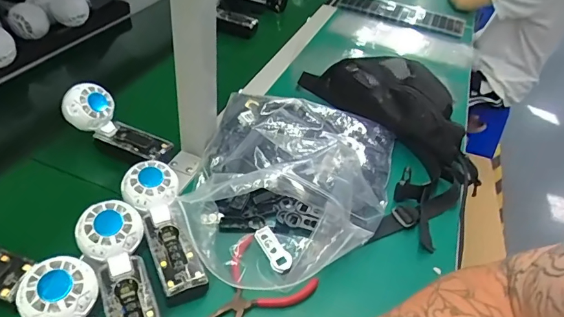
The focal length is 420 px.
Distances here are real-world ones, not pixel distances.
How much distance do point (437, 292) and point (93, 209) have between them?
1.123 ft

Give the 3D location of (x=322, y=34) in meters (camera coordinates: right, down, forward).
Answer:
(0.089, -0.273, 0.926)

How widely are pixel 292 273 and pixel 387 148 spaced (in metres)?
0.27

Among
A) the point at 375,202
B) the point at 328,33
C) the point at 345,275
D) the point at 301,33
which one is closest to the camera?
the point at 345,275

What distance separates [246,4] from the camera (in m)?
1.03

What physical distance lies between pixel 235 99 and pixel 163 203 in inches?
10.76

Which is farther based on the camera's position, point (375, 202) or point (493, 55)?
point (493, 55)

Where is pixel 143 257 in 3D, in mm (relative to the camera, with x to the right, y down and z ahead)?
(-142, 101, 432)

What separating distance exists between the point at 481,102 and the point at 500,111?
0.246ft

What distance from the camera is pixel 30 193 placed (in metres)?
0.54

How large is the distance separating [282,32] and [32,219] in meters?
0.82

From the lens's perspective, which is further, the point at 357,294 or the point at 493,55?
the point at 493,55

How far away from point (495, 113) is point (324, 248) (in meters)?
1.17

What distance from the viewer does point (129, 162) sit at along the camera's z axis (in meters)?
0.57

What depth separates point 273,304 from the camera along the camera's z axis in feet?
1.42

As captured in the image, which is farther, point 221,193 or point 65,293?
point 221,193

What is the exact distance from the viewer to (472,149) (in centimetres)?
135.8

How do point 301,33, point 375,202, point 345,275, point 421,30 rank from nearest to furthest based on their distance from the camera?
1. point 345,275
2. point 375,202
3. point 301,33
4. point 421,30

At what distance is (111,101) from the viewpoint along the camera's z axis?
1.928 ft

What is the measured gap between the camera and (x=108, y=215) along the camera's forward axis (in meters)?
0.43

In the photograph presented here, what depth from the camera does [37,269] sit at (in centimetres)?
37.0

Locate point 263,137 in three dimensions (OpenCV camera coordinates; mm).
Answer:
(-23, -26, 523)

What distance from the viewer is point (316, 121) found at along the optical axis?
0.61 m
